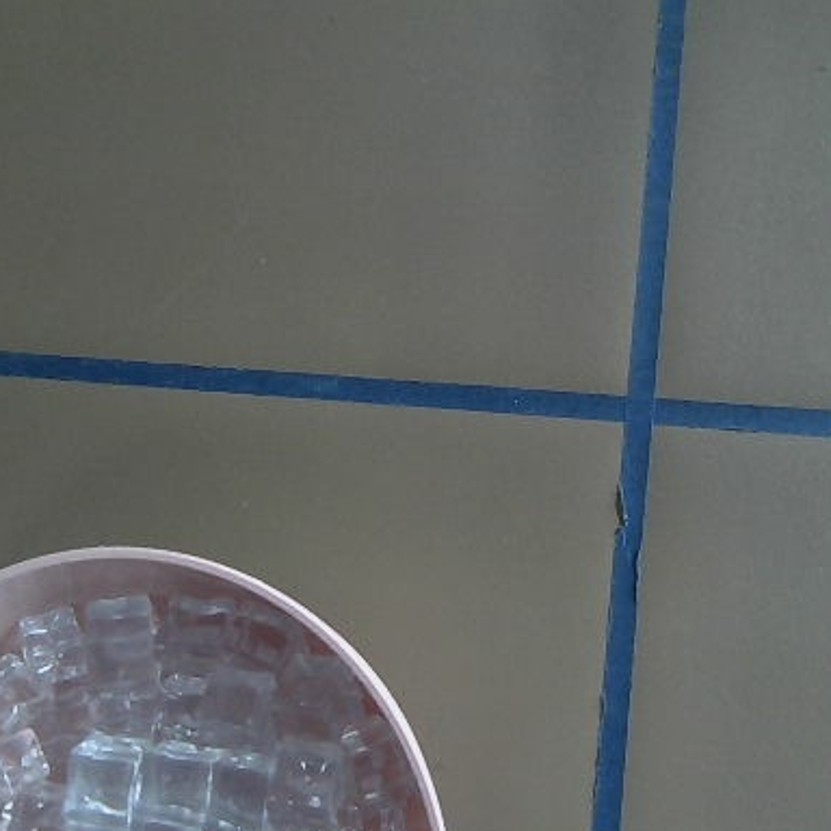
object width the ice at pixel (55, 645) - 0.021 m
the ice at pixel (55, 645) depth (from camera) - 0.342 m
